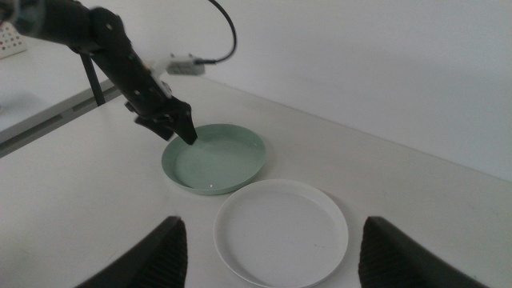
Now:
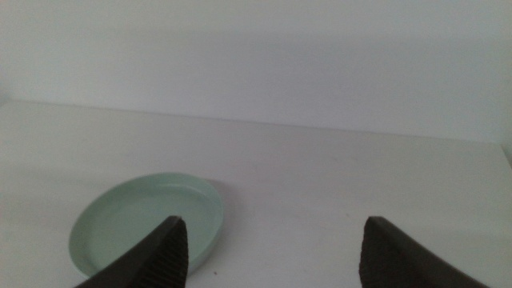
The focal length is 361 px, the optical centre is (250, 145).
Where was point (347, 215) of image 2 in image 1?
[487, 271]
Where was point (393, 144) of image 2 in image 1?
out of view
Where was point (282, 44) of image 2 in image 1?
[455, 67]
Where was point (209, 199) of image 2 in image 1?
[343, 212]
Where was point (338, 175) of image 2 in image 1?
[485, 222]
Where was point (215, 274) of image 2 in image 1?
out of view
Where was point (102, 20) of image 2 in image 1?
[273, 12]
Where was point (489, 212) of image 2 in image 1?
out of view
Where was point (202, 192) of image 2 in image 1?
[337, 203]
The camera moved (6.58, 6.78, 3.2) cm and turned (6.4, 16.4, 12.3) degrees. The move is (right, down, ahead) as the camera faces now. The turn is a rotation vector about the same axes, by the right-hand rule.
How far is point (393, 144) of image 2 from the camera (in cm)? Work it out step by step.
In image 1: out of view, so can't triangulate
Depth by eye ≈ 60.5 cm
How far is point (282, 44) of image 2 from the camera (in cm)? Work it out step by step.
In image 1: (455, 67)
Lens distortion: small
Without the rotation = (455, 67) rotated by (-6.4, -16.4, -12.3) degrees = (318, 88)
Parallax in y = 88 - 44 = 44 px
Pixels from centre = 88 - 145 = -57 px
Depth = (focal length * move down - pixels from centre * move ahead) / parallax = (361 * 6.78 - (-57) * 3.2) / 44 = (2447.58 - (-182.4)) / 44 = 2629.98 / 44 = 59.8 cm
